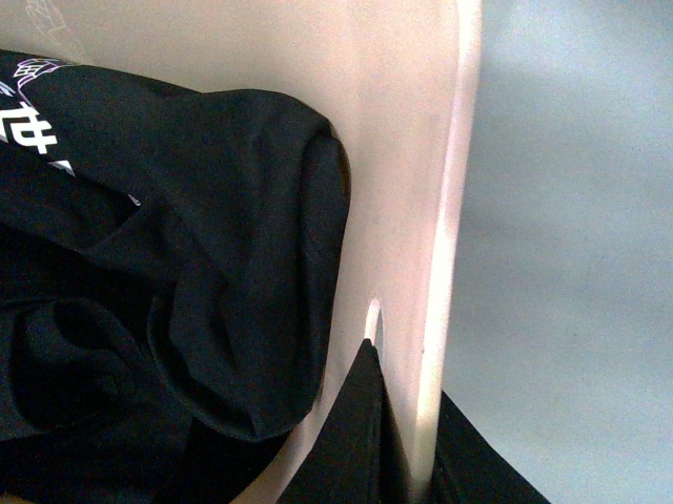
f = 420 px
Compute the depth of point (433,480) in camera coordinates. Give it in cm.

6.3 centimeters

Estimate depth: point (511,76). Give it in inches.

11.7 inches

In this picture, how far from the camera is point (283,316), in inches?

7.9 inches

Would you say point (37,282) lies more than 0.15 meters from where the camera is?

yes

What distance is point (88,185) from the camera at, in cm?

23.6 centimeters

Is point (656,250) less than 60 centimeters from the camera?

yes

